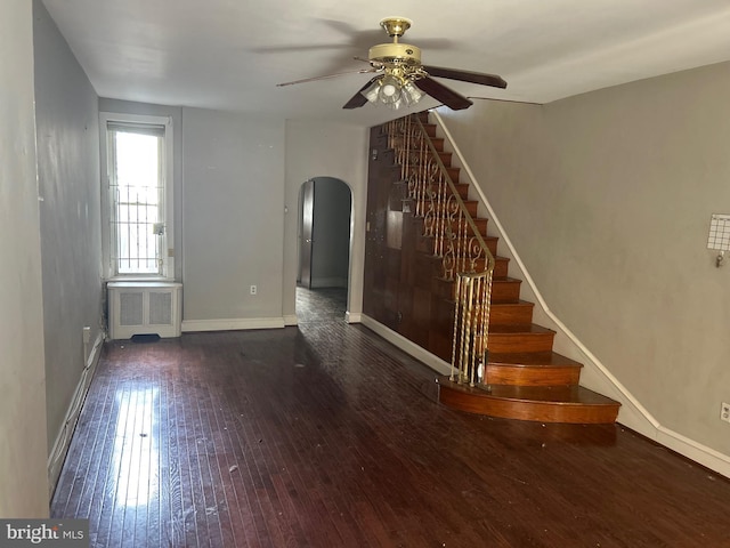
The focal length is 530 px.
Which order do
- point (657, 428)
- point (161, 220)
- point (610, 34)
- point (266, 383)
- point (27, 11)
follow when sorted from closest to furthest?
1. point (27, 11)
2. point (610, 34)
3. point (657, 428)
4. point (266, 383)
5. point (161, 220)

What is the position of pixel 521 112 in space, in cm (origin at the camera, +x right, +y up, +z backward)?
(158, 162, -529)

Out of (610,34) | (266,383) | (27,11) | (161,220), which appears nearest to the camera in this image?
(27,11)

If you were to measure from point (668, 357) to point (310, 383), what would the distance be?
290 centimetres

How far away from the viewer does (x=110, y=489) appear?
2.93m

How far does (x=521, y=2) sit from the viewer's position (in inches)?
103

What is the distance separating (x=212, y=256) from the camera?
256 inches

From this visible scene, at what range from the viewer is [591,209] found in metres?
4.45

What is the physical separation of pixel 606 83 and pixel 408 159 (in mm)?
2543

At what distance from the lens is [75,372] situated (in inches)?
156

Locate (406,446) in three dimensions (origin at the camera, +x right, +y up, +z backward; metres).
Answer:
(0.29, -1.19, -3.61)

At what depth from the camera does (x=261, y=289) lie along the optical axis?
6.82 metres

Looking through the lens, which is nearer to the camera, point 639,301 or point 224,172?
point 639,301

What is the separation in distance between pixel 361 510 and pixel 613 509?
1421 mm

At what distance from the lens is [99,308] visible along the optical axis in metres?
5.65

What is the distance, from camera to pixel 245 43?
11.3 feet

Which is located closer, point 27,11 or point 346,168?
point 27,11

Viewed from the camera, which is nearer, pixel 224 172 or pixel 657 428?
pixel 657 428

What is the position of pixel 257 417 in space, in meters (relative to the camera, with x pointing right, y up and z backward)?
(-0.82, -1.09, -3.99)

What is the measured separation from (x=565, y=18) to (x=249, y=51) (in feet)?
6.73

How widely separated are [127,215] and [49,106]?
10.5ft

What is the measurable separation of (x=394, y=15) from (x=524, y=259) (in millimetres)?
3126

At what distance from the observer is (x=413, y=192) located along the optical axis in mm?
5871
